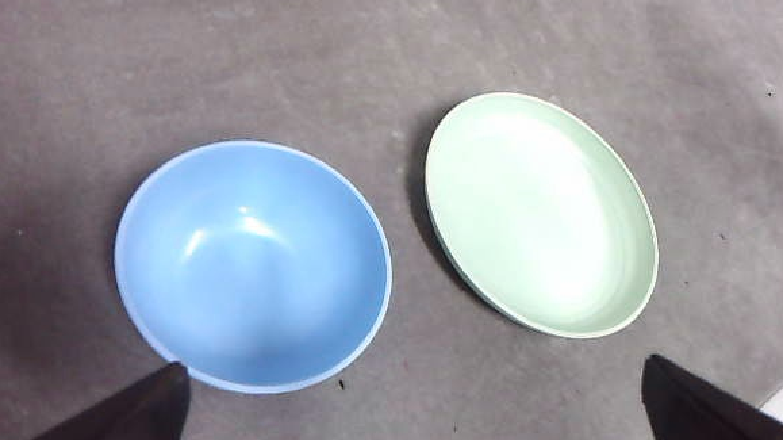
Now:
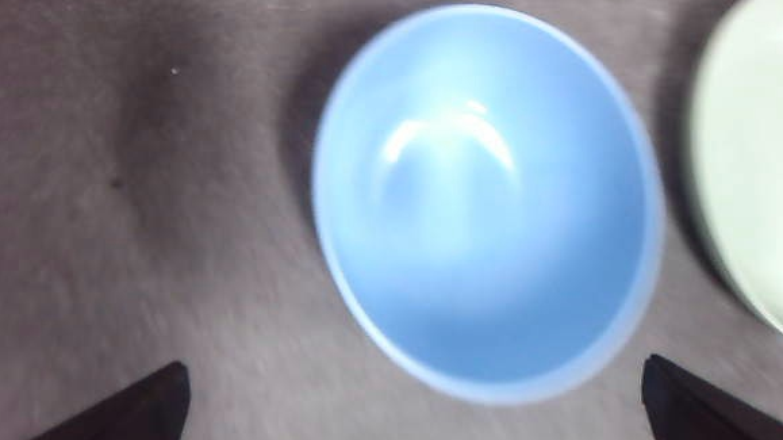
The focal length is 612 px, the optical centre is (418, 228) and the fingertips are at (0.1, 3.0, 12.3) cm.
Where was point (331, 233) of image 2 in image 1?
[142, 315]
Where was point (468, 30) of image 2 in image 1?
[230, 160]
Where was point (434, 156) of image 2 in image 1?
[223, 250]
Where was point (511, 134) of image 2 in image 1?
[282, 226]
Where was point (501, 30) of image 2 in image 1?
[256, 156]
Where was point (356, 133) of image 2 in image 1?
[154, 242]
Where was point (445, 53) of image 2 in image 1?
[216, 178]
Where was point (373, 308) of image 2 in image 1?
[193, 359]
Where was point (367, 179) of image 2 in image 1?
[170, 273]
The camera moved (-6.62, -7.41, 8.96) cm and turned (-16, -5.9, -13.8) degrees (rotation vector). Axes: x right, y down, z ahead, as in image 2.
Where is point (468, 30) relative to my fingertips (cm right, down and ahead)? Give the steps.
In image 1: (230, 160)
Lens distortion: small
Without the rotation = (230, 160) rotated by (16, 5.9, 13.8) degrees = (328, -57)
Parallax in x = 328 - 468 = -140 px
Pixels from centre = 328 - 418 = -90 px
Depth = (focal length * move right - pixels from centre * move ahead) / parallax = (612 * (-6.62) - (-90) * 8.96) / (-140) = (-4051.44 - (-806.4)) / (-140) = -3245.04 / (-140) = 23.2 cm
Right of the camera = (x - centre x) * depth / focal length = (468 - 418) * 23.2 / 612 = 1.9 cm
Down from the camera = (y - centre y) * depth / focal length = (30 - 228) * 23.2 / 612 = -7.5 cm
Offset = (right, down, depth) - fingertips = (1.9, -7.5, 23.2) - (0.1, 3.0, 12.3) = (1.8, -10.5, 10.9) cm
Would the fingertips close on that exact spot? no
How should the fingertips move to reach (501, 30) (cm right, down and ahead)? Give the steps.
In image 1: (256, 156)
Lens distortion: small
Without the rotation = (256, 156) rotated by (16, 5.9, 13.8) degrees = (355, -56)
Parallax in x = 355 - 501 = -146 px
Pixels from centre = 355 - 418 = -63 px
Depth = (focal length * move right - pixels from centre * move ahead) / parallax = (612 * (-6.62) - (-63) * 8.96) / (-146) = (-4051.44 - (-564.48)) / (-146) = -3486.96 / (-146) = 23.9 cm
Right of the camera = (x - centre x) * depth / focal length = (501 - 418) * 23.9 / 612 = 3.2 cm
Down from the camera = (y - centre y) * depth / focal length = (30 - 228) * 23.9 / 612 = -7.7 cm
Offset = (right, down, depth) - fingertips = (3.2, -7.7, 23.9) - (0.1, 3.0, 12.3) = (3.1, -10.7, 11.6) cm
Would the fingertips close on that exact spot? no
